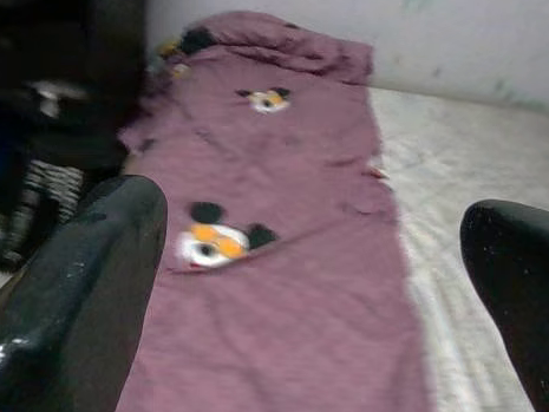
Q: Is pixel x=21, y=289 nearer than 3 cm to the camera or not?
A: no
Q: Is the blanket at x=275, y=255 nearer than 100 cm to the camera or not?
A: yes
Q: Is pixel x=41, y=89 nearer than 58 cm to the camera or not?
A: no
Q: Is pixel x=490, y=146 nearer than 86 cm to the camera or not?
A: no
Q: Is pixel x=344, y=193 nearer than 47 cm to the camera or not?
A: no
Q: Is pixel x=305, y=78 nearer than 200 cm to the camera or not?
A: yes
